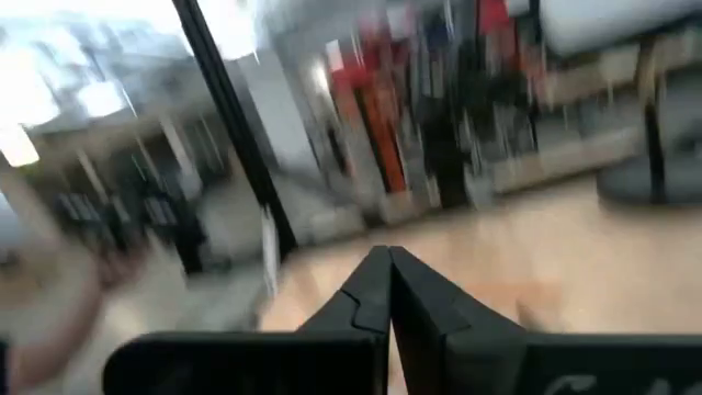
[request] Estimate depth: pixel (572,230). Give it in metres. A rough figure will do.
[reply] 0.45m.
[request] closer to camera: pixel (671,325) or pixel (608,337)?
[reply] Pixel (608,337).
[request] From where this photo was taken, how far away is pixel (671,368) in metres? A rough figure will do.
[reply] 0.04m.
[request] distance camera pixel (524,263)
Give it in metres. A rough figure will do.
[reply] 0.42m.
